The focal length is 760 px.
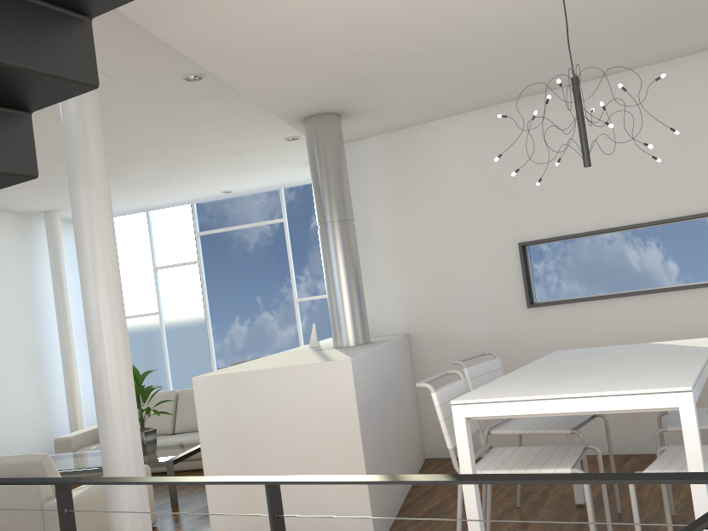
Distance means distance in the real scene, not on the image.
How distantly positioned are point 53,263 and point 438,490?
16.0ft

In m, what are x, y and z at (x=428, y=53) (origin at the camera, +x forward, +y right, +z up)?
(3.58, 0.35, 1.00)

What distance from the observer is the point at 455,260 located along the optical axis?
16.1ft

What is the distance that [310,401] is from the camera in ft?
10.8

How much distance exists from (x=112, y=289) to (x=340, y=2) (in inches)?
53.7

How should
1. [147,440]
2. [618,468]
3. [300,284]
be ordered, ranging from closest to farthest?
[618,468] < [147,440] < [300,284]

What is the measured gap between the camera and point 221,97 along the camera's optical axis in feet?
14.8

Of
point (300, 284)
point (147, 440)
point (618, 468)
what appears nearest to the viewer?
point (618, 468)

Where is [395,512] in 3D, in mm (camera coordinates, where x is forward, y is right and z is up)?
(3754, 208, -1235)

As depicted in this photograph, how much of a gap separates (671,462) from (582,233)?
2.31 metres

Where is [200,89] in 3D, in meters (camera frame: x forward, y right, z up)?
(4.30, -0.87, 1.00)

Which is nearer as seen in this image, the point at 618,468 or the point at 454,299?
the point at 618,468

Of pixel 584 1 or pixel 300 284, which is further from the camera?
pixel 300 284

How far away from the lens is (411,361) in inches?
197

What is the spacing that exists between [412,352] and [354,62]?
2180 mm

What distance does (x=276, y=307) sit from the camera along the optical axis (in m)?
7.98

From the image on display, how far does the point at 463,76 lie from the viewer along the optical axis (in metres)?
4.04

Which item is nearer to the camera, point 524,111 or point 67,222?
point 524,111

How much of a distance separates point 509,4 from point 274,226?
515 centimetres

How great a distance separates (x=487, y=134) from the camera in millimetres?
4798

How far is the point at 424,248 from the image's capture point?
5.01 meters

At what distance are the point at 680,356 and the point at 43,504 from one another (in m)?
2.86

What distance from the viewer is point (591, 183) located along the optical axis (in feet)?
14.8
